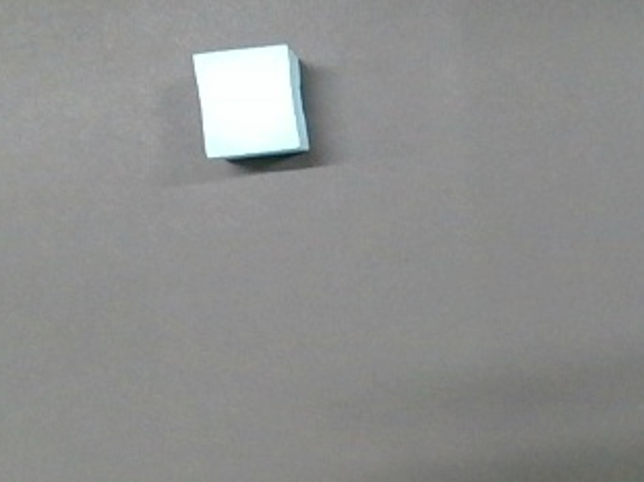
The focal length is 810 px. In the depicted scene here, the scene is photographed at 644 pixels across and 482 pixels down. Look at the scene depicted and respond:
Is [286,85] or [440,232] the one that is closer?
[286,85]

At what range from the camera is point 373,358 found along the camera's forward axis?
0.565 meters

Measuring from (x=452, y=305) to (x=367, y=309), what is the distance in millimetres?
60

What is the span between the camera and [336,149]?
1.835 feet

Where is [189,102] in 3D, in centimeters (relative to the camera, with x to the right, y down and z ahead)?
(-8.8, -9.2, 56.4)

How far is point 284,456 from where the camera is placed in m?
0.573

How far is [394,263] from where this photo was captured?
1.838 ft

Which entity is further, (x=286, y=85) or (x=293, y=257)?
(x=293, y=257)

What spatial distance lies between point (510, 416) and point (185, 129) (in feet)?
0.994

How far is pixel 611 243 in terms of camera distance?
549mm

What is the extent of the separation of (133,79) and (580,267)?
331 millimetres

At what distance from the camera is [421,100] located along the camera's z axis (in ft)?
1.815

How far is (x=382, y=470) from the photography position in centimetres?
56.9

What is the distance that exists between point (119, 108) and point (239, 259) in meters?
0.129

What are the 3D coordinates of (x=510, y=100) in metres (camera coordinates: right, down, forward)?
(0.128, -0.094, 0.549)

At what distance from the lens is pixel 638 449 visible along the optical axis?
0.555 metres

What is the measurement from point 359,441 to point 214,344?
0.125 metres

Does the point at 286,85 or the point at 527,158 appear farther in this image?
the point at 527,158

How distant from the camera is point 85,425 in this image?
58.2 cm

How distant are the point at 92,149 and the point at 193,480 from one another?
24.4 centimetres

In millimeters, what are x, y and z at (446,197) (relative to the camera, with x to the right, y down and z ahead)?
(86, -29, 555)
